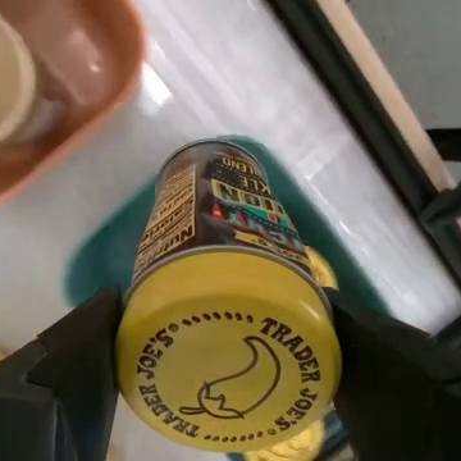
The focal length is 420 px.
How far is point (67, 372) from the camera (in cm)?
6.5
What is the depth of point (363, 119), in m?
0.307
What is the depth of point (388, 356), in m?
0.072
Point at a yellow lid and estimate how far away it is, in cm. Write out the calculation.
Location: (227, 352)
Opposite edges: (117, 351), (339, 351)
Size in pixels = 339 − 117 = 222 px
Real size ≈ 4.4 cm
Distance = focal length × real size / size in pixels = 420 × 4.4 / 222 = 8.3 cm
